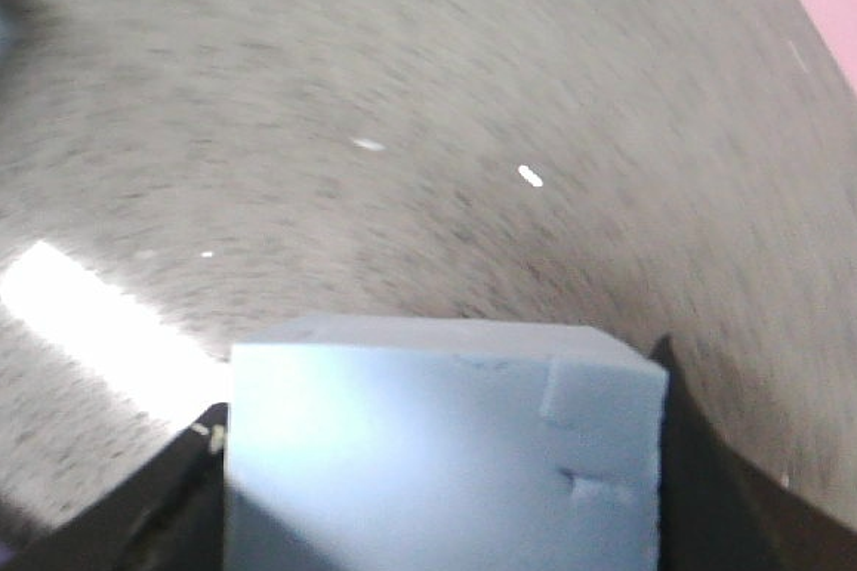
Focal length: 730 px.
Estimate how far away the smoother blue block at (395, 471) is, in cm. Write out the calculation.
Actual size ≈ 5.6 cm
Edges: (226, 469), (657, 475)
Size in pixels = sqrt((657 - 226)^2 + (475 - 469)^2) = 431 px
Depth = focal length * actual size / size in pixels = 730 * 5.6 / 431 = 9.5 cm
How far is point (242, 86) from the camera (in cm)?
23.1
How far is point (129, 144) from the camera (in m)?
0.23
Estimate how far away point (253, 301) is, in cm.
22.4
